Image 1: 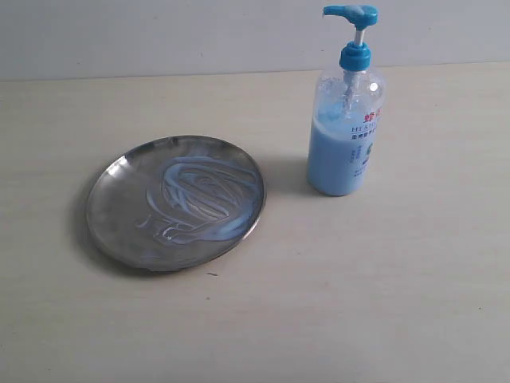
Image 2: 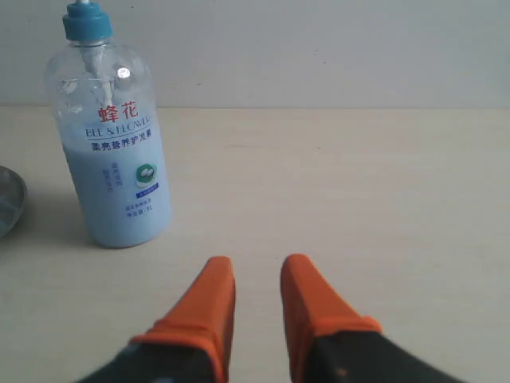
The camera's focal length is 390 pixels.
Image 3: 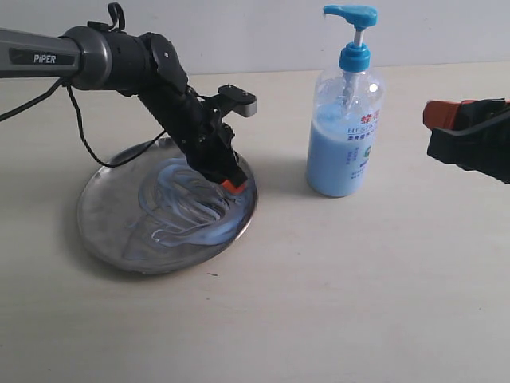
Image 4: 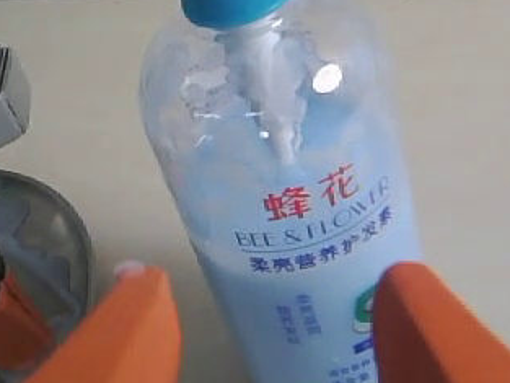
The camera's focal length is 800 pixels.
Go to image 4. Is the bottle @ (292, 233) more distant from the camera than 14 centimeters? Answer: Yes.
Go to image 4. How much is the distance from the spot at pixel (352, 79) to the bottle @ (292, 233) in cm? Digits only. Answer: 5.3
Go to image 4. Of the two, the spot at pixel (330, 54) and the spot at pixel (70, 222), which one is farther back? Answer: spot at pixel (70, 222)
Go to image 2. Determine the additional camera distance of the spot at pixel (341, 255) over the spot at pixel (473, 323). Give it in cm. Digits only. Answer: 6.5
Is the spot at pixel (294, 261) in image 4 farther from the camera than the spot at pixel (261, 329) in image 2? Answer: No.
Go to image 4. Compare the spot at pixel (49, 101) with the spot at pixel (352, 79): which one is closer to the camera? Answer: spot at pixel (352, 79)
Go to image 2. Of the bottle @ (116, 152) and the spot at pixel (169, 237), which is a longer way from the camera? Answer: spot at pixel (169, 237)
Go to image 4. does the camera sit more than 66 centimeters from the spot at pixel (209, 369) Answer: No.
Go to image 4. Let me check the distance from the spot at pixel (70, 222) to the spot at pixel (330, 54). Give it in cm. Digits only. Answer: 24.7
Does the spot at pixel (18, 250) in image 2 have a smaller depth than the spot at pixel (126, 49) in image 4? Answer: Yes.
